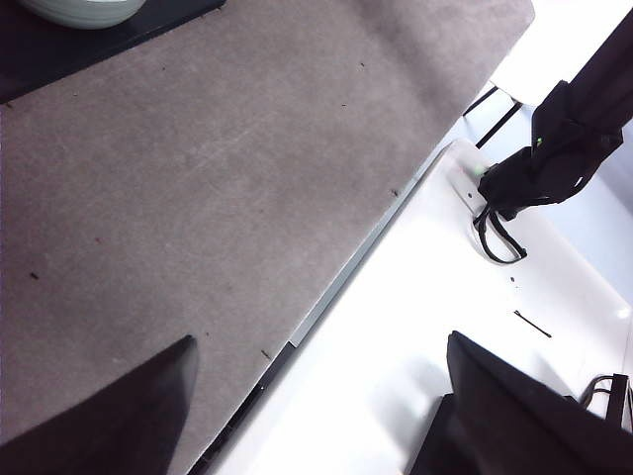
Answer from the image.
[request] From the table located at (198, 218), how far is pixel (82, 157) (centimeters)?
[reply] 8.8 centimeters
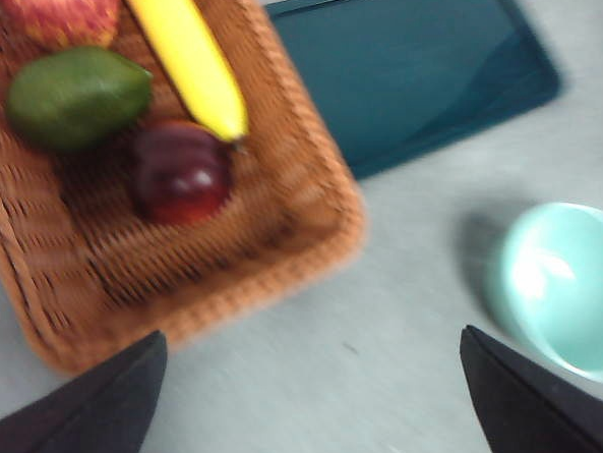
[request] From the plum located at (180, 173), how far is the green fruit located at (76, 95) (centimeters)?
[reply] 8.0 centimeters
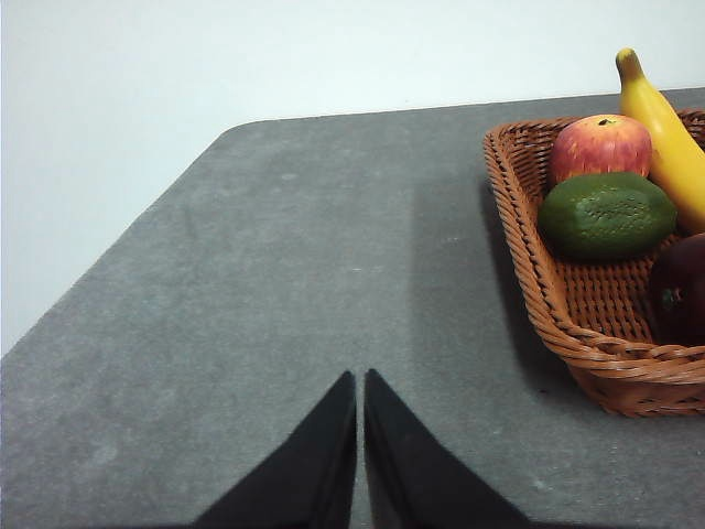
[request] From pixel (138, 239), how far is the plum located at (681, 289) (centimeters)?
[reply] 46.1 centimeters
